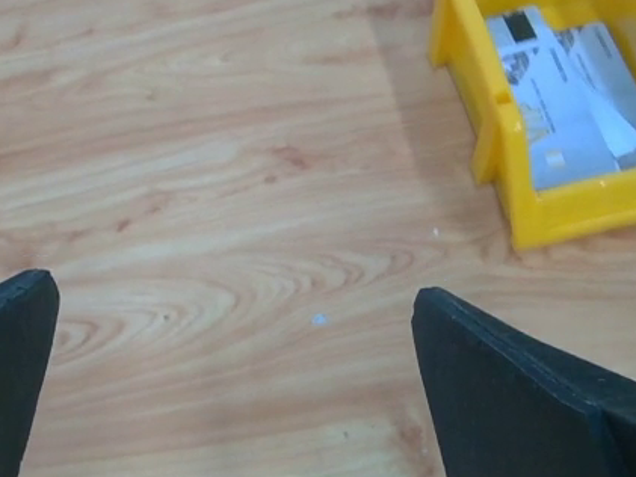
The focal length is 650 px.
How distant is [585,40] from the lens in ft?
1.368

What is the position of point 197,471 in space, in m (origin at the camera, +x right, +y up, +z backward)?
(-0.062, -0.118, -0.328)

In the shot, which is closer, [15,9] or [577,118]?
[577,118]

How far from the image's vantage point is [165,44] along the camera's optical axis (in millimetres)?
453

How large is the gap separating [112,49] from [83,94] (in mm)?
43

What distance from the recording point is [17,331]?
0.135 meters

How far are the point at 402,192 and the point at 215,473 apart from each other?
0.187m

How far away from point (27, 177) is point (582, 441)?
40.2cm

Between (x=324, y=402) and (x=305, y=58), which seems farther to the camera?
(x=305, y=58)

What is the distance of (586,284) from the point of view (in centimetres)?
35.9

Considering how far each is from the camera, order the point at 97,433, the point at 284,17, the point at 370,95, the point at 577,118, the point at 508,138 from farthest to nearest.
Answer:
the point at 284,17 > the point at 370,95 > the point at 577,118 > the point at 97,433 > the point at 508,138

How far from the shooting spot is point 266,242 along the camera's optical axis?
381 mm

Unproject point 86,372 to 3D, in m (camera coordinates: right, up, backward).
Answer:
(-0.129, -0.075, -0.353)

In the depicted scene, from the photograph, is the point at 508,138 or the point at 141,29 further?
the point at 141,29

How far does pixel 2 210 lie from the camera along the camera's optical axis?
1.320 ft

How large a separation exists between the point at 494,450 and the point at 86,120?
1.270 feet

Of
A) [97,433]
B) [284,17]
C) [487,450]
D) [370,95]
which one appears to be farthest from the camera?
[284,17]

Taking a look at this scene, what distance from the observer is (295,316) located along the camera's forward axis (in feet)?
1.183

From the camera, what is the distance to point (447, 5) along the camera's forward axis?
37.1 cm

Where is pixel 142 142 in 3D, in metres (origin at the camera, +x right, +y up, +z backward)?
(-0.116, 0.063, -0.418)

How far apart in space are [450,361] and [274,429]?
0.730ft

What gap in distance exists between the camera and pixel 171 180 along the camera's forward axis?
0.404 m

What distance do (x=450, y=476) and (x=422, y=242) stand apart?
251 mm
